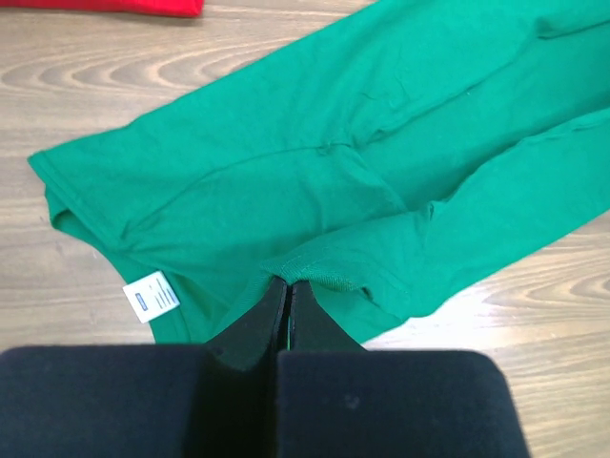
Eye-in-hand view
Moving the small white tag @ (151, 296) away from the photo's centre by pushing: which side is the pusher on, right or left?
right
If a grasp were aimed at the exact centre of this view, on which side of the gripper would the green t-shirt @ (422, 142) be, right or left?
right
